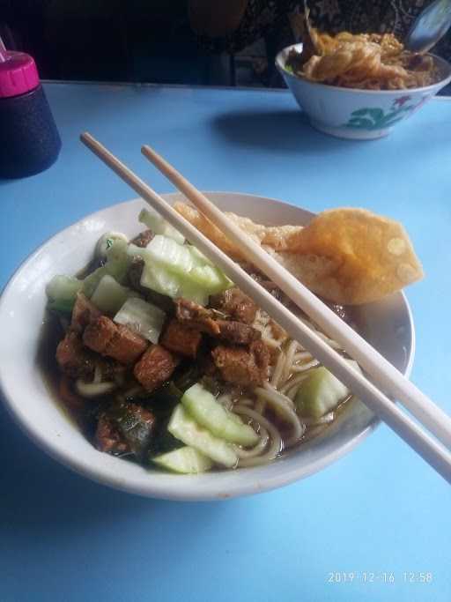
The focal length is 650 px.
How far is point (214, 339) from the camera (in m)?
0.292
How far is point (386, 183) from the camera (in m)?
0.453
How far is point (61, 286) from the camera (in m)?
0.304
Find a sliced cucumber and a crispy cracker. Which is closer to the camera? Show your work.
Sliced cucumber: pixel (217, 417), depth: about 26.7 cm
Crispy cracker: pixel (331, 252), depth: about 31.8 cm
Depths: 26.7 < 31.8
Closer to the camera: sliced cucumber
